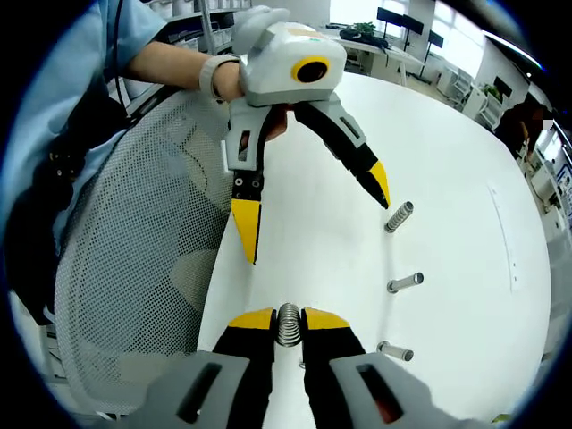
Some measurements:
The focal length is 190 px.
What is the depth value of point (256, 223)?
A. 227 mm
B. 134 mm
Answer: B.
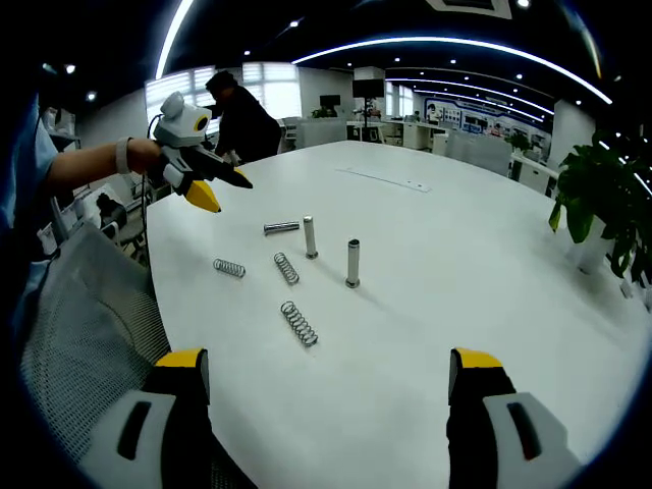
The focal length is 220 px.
What is the depth value of point (319, 341)?
A. 115 mm
B. 322 mm
C. 69 mm
D. 192 mm
Answer: D.
